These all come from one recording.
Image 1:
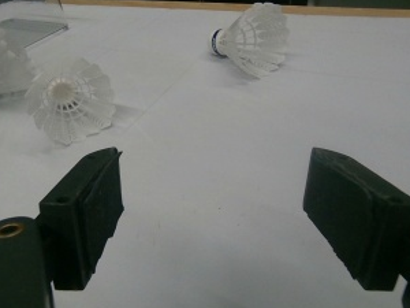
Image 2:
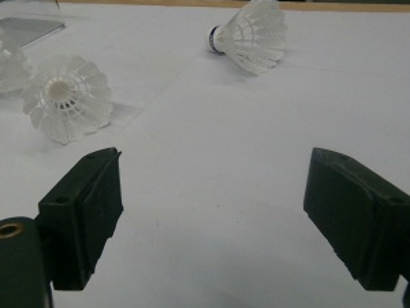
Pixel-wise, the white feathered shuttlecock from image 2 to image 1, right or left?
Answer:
right
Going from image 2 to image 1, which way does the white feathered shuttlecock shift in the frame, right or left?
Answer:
right
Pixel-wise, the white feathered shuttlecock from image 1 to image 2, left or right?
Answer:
left
